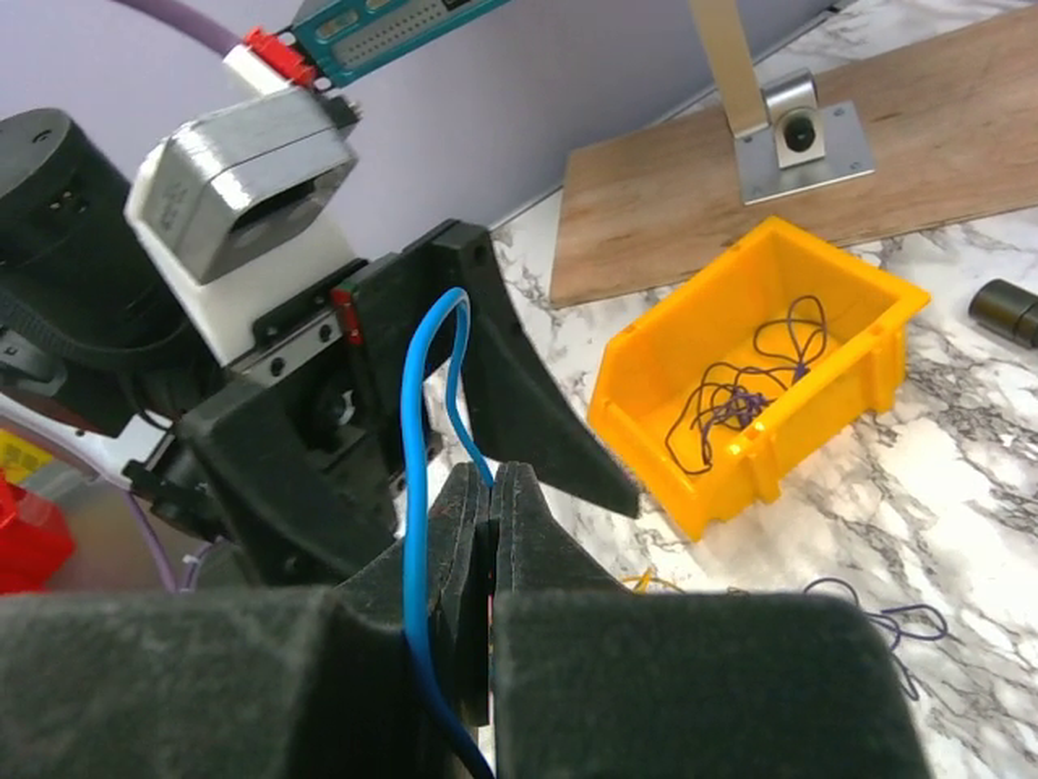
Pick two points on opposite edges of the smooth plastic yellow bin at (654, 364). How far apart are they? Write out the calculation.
True size ≈ 13.0 cm
Edge pixels: (694, 277), (825, 442)
Size in pixels = √((825 − 694)² + (442 − 277)²) = 211 px
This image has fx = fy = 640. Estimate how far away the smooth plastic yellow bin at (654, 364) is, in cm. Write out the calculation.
Distance from the camera = focal length × true size ÷ size in pixels = 640 × 13.0 ÷ 211 = 39.4 cm
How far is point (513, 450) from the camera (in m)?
0.253
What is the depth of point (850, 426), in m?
0.394
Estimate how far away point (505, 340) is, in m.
0.227
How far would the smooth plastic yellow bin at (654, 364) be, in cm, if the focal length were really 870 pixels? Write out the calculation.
Distance from the camera = focal length × true size ÷ size in pixels = 870 × 13.0 ÷ 211 = 53.6 cm
